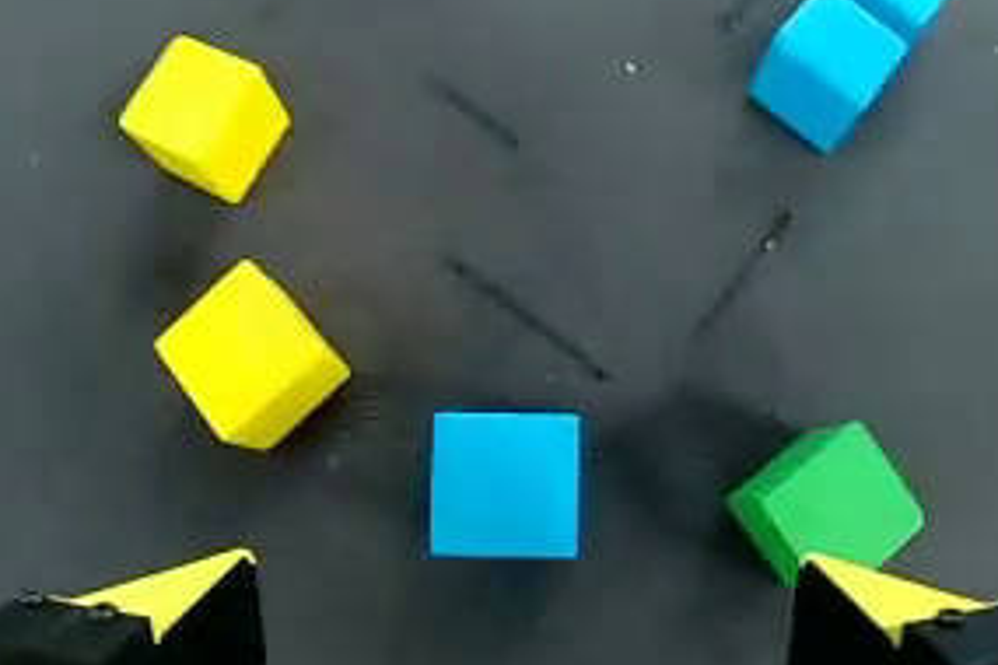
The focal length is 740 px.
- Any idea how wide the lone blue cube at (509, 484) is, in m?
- The lone blue cube at (509, 484): about 0.031m.
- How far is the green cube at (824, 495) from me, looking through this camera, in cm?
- About 14.3cm from the camera.
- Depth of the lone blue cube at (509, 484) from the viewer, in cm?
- 14.6cm.
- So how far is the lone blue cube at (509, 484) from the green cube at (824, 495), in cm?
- 6.7cm
